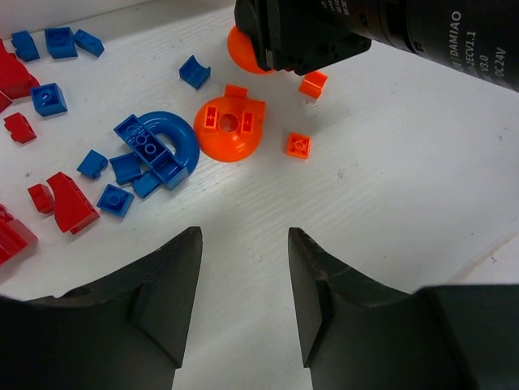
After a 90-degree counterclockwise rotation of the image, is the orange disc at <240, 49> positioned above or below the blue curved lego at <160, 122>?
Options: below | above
above

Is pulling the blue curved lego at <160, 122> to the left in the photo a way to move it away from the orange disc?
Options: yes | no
yes

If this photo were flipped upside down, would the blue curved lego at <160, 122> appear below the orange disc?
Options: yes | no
no

